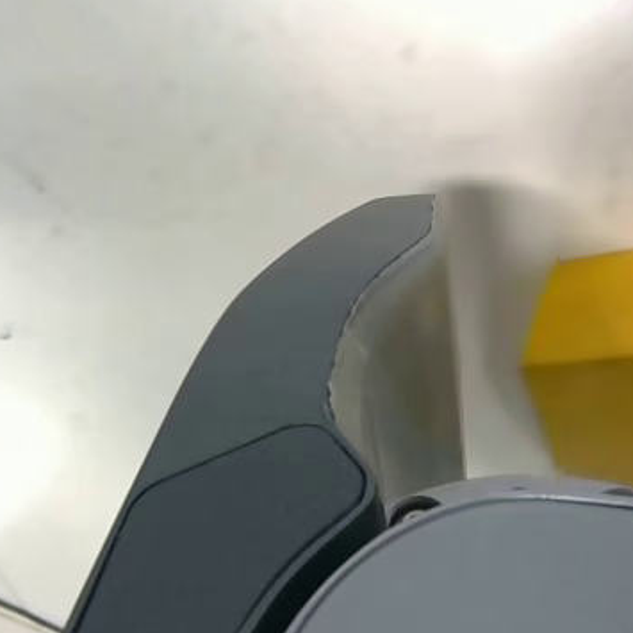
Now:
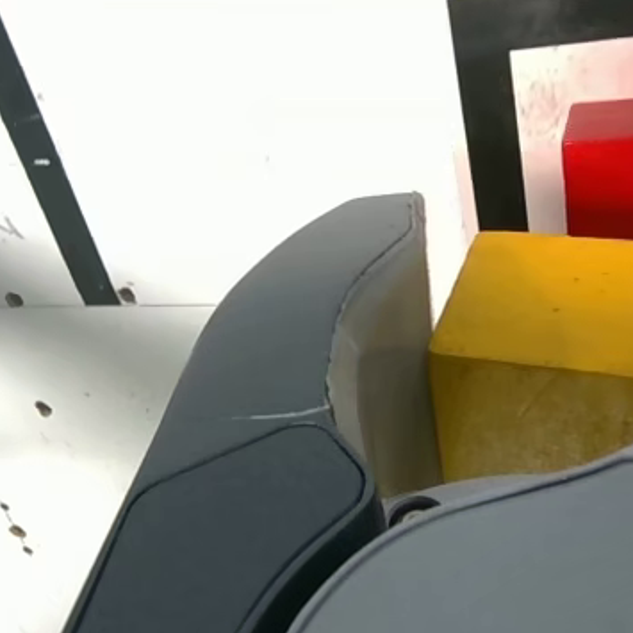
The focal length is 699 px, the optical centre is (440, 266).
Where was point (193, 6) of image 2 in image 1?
out of view
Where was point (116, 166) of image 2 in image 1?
out of view
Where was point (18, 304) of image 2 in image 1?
out of view
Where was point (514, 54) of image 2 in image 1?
out of view
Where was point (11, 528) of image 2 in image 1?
out of view
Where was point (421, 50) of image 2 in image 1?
out of view
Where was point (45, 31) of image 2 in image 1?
out of view
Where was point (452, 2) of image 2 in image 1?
out of view
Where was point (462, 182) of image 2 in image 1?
out of view
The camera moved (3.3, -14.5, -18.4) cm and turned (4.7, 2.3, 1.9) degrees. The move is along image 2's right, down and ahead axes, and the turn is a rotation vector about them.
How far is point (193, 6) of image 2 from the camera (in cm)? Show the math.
Match in image 1: out of view, so can't triangulate
Depth by eye ≈ 24.0 cm
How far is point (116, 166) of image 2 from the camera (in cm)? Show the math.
Match in image 1: out of view, so can't triangulate
Depth by eye ≈ 27.9 cm
